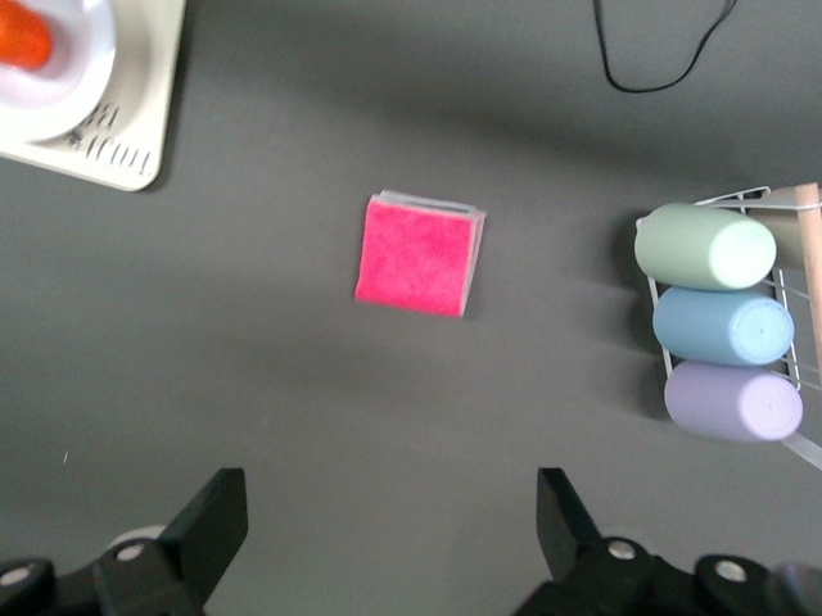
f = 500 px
Prompt: Is the pink cloth at [420, 244] narrow enough for the fingers, given they open to 7.4 inches?
Response: yes

Prompt: The pink cloth at [420, 244] is where the plate at [44, 102] has to end up. Which way does it move, left or right?
Response: right

Prompt: Compared to the plate at [44, 102], is the pink cloth at [420, 244] down or up on screen?
Response: down

